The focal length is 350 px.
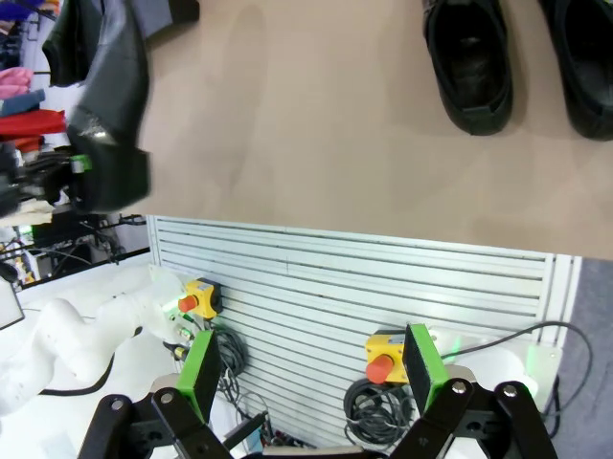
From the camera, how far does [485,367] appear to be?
457mm

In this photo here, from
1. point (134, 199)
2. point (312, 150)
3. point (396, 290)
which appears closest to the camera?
point (134, 199)

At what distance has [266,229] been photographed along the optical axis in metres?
0.716

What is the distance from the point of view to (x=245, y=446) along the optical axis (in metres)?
0.852

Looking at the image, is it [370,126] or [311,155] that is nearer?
[370,126]

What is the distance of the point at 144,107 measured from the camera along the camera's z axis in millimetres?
353

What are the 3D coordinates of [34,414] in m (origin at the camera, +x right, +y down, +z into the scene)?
(-0.757, 0.497, 0.656)

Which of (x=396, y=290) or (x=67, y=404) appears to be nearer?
(x=396, y=290)

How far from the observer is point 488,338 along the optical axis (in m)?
0.500

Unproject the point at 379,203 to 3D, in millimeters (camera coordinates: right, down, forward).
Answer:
(89, -40, 419)

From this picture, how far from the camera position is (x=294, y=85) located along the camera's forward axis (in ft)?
1.454

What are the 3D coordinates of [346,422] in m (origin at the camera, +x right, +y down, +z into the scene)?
(0.091, 0.433, 0.727)

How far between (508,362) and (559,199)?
291mm

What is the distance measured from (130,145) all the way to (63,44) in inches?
20.38

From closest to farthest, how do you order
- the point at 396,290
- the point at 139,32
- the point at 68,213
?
the point at 139,32 → the point at 396,290 → the point at 68,213

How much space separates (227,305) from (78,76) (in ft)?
2.266

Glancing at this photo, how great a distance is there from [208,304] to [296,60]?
597 mm

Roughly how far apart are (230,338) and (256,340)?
78 mm

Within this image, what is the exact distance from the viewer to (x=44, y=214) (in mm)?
1524

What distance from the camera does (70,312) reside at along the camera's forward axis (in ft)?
2.157

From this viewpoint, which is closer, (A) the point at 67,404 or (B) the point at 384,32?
(B) the point at 384,32

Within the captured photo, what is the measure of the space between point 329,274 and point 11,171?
0.547 m

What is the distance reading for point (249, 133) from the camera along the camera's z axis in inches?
19.85
